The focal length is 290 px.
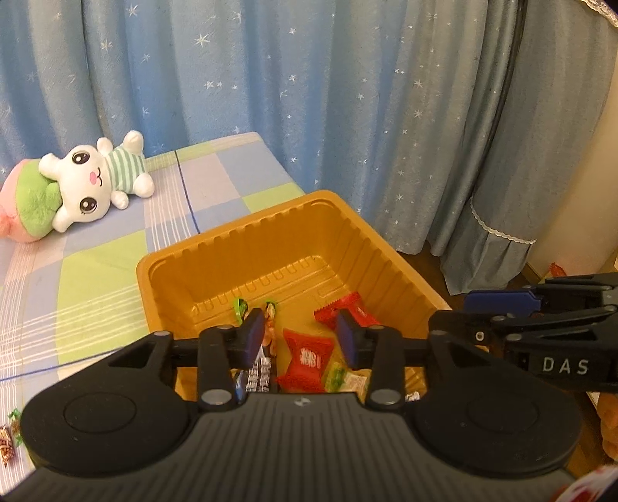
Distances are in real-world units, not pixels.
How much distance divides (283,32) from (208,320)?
64.7 cm

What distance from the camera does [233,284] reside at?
0.295 metres

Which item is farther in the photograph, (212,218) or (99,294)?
(212,218)

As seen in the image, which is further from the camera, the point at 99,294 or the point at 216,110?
the point at 216,110

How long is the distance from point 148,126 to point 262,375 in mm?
623

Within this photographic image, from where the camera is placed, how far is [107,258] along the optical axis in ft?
1.078

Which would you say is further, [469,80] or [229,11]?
[469,80]

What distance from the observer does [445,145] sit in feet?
3.100

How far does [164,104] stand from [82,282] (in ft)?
1.478

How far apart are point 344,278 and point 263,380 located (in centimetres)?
14.0

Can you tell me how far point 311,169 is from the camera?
87.6 centimetres

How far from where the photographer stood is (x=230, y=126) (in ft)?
1.968

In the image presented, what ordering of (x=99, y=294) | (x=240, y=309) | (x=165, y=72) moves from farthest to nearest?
(x=165, y=72) > (x=99, y=294) > (x=240, y=309)

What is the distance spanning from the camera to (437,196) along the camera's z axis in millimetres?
1109

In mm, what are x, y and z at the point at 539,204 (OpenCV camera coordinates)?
(888, -151, 800)

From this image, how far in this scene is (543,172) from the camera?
0.706 metres

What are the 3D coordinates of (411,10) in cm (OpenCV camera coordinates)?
(31.7, -67.5, 58.1)

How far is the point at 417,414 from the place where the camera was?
0.052 m

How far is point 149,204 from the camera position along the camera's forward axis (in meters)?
0.409

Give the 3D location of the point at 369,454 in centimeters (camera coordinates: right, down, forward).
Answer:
(1.3, 4.0, 4.3)

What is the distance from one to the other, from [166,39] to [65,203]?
395 mm

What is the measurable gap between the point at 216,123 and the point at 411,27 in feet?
2.065

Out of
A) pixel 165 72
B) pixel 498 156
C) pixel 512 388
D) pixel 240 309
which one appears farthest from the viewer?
pixel 498 156
